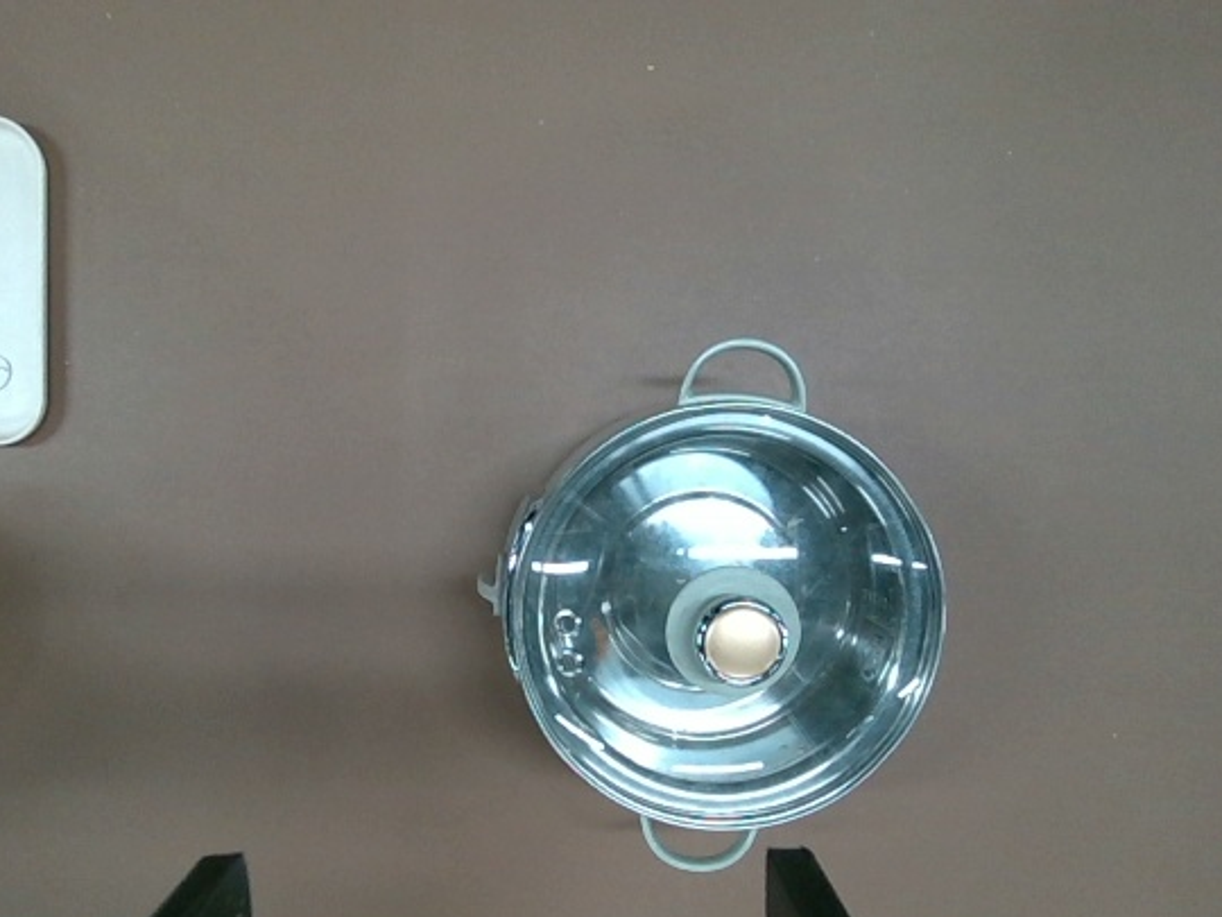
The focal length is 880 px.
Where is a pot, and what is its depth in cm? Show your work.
Location: (713, 594)
Edges: (553, 746), (895, 478)
Size in pixels = √((895 - 553)² + (746 - 478)²) = 434 px
Real size ≈ 24.1 cm
Distance from the camera = focal length · real size / size in pixels = 880 · 24.1 / 434 = 48.9 cm
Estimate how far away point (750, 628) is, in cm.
43.2
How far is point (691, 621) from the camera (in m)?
0.443
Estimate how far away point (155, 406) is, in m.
0.612
